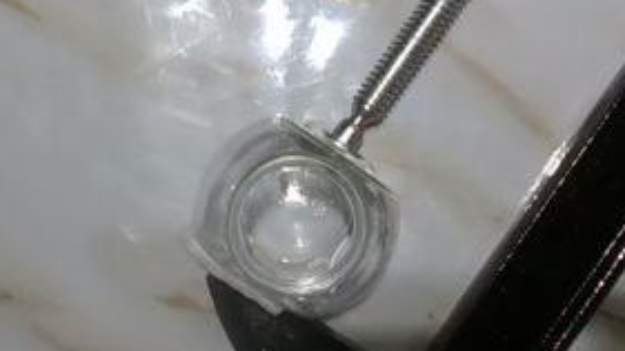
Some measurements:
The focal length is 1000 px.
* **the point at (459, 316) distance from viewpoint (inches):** 16.6
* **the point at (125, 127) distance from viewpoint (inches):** 16.6
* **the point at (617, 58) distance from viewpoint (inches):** 16.8
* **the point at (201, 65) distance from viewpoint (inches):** 16.6
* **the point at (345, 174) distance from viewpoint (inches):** 16.0
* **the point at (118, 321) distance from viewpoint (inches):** 16.7
